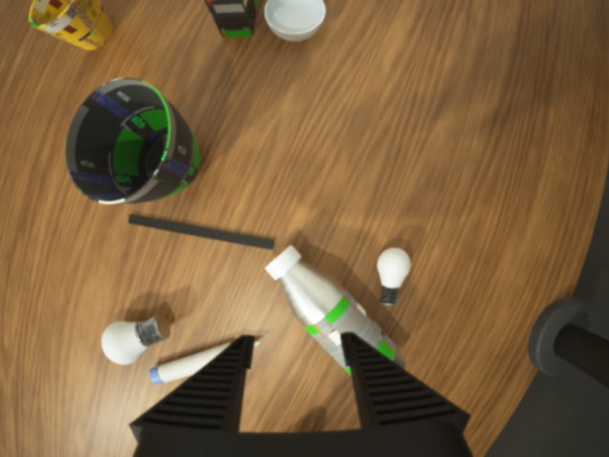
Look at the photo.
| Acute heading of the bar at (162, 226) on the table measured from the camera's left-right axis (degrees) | 10 |
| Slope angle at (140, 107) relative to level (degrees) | 83 |
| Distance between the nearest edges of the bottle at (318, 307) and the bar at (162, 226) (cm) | 0.9 |
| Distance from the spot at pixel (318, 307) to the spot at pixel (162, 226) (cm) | 16.9 |
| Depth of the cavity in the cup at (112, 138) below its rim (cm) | 10.7 |
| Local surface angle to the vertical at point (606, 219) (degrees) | 0 |
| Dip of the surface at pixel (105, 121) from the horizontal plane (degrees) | 85 |
